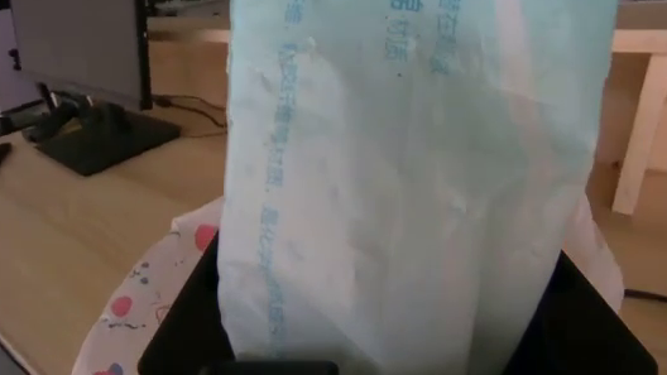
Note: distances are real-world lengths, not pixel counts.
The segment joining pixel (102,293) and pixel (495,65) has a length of 42.9 cm.
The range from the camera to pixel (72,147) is 73.2 cm.
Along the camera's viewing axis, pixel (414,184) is 7.1 cm out.
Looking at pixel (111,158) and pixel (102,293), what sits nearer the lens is pixel (102,293).
